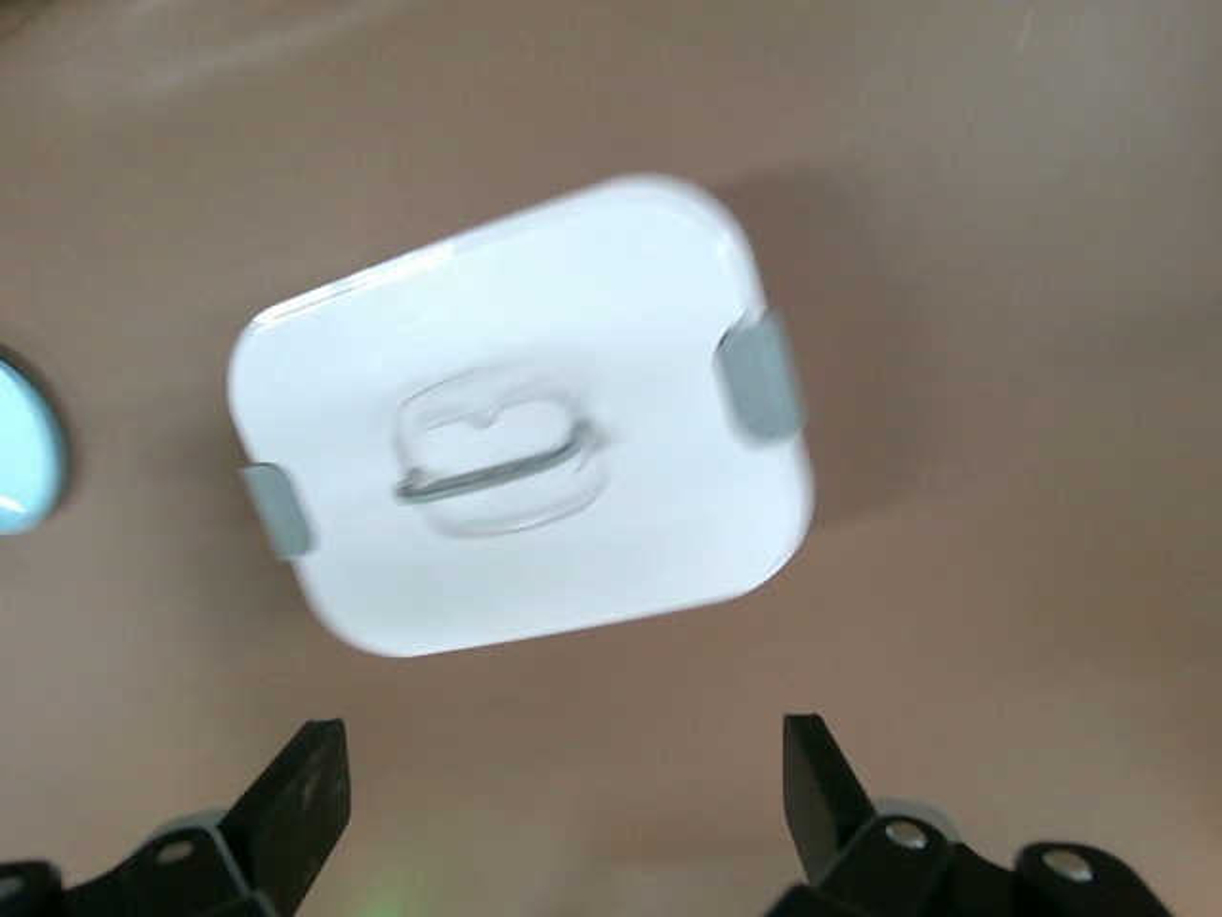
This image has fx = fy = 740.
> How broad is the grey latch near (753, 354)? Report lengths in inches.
1.4 inches.
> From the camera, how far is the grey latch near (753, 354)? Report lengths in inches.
15.2 inches.
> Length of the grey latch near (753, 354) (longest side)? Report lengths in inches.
2.4 inches.
